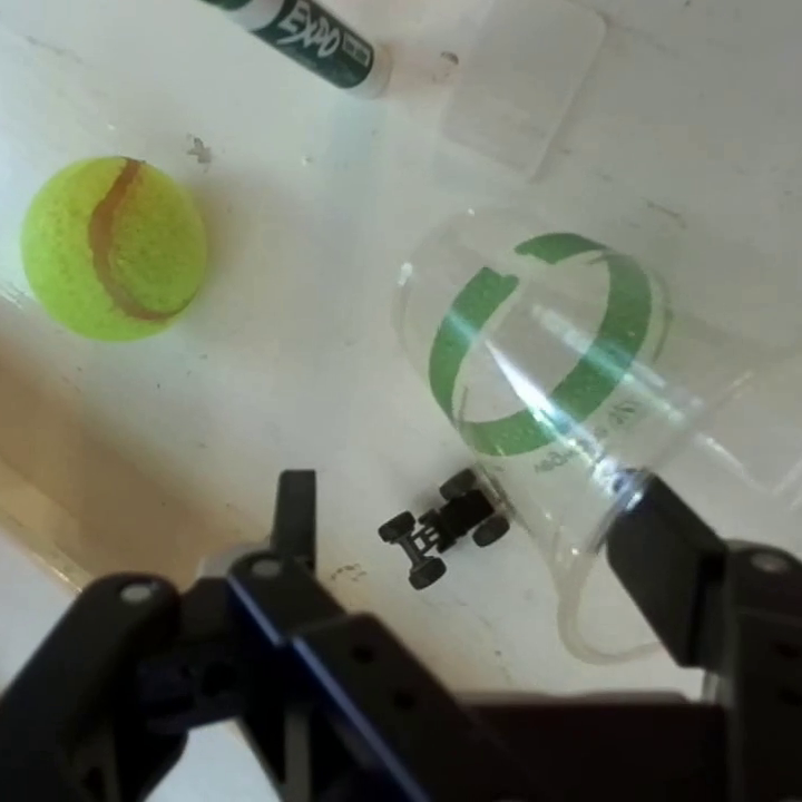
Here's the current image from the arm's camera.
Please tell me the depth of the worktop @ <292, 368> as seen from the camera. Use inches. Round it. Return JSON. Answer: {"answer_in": 12}
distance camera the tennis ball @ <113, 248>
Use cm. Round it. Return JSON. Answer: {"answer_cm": 26}
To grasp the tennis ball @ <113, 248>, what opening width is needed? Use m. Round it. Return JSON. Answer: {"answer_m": 0.06}
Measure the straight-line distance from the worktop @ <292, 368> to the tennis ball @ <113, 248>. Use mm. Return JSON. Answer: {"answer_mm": 79}
